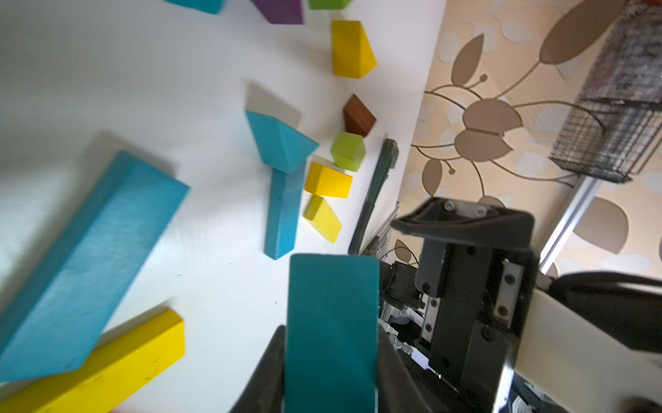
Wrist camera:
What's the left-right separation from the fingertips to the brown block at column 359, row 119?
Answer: Right: 3.5 cm.
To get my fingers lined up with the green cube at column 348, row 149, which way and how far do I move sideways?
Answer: Right: 2.0 cm.
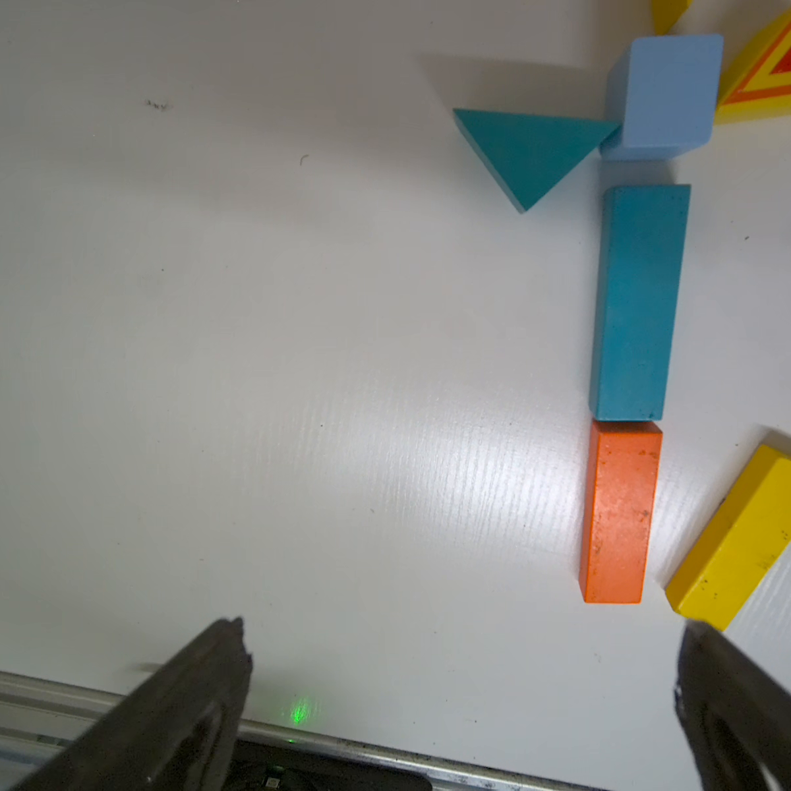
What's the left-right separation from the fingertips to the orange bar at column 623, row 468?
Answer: Right: 7.4 cm.
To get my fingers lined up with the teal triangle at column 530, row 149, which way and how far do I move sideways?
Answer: Right: 2.4 cm.
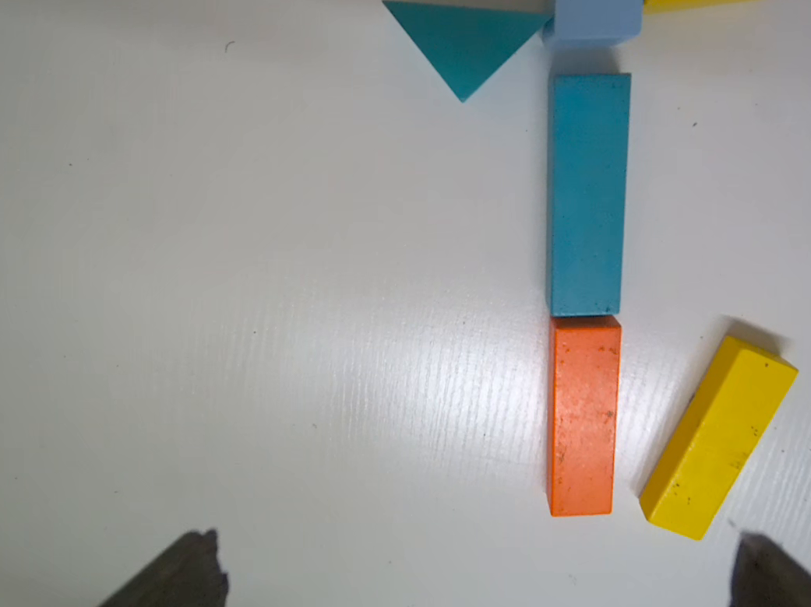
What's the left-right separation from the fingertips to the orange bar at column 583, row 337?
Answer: Right: 4.5 cm.
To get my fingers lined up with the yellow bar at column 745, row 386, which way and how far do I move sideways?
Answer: Right: 11.8 cm.
